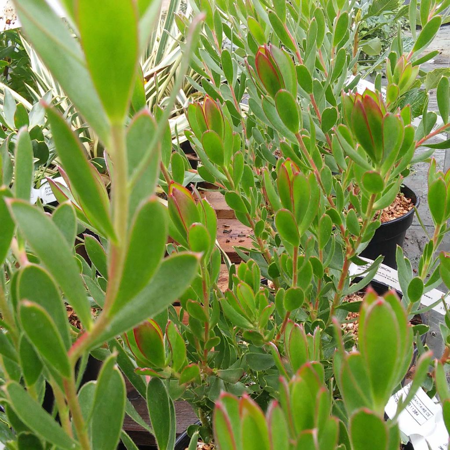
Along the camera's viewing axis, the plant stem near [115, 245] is 30.8 centimeters out.
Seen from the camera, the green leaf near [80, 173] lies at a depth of 31.1 centimeters.
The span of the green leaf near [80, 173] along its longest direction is 6.2 centimeters.
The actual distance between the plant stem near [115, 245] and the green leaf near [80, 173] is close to 3.5 centimeters.
